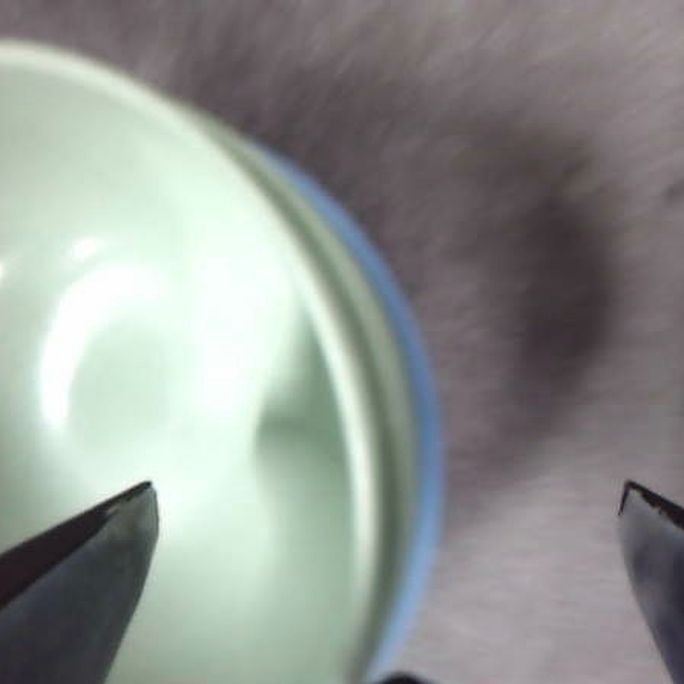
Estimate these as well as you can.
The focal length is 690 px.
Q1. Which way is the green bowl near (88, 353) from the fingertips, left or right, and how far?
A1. 0.081 m to the left

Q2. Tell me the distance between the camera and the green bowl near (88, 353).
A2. around 0.186 m

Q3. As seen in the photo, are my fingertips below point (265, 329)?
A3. yes

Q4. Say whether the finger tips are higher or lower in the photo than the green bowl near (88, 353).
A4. lower

